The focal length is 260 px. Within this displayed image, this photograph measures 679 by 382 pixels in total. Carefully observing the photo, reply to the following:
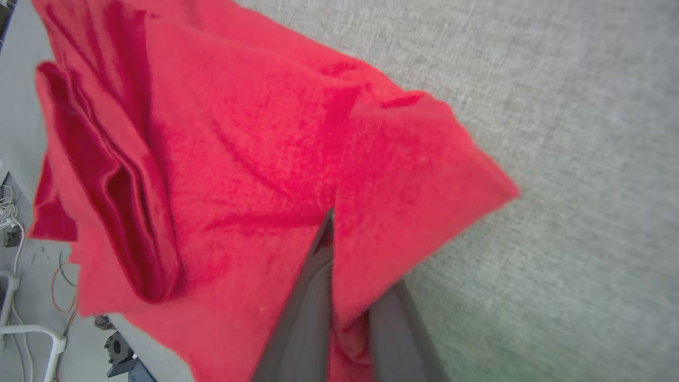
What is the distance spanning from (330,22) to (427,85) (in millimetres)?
52

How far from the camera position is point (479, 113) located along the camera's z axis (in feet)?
0.287

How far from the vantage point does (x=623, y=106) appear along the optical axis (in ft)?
0.241

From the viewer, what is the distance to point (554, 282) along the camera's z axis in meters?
0.078

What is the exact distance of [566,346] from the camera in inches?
2.98

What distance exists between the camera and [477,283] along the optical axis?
8.6cm

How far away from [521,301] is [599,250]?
0.088 feet

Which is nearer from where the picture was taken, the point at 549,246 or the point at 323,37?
the point at 549,246

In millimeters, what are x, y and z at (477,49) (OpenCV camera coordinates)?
(49, -49, 89)

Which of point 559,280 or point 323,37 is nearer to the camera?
point 559,280

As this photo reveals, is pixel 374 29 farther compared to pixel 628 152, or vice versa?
pixel 374 29

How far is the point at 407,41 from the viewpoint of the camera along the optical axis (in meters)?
0.098

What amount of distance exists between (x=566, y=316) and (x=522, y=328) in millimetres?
13

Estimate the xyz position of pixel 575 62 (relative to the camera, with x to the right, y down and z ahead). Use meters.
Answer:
(0.075, -0.040, 0.079)

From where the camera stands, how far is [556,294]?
0.254ft

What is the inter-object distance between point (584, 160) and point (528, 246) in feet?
0.101

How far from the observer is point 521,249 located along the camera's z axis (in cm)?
8.2

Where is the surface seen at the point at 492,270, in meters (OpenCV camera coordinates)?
(0.051, 0.027, 0.085)

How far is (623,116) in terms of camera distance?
0.241ft

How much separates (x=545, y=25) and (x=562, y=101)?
0.027 m
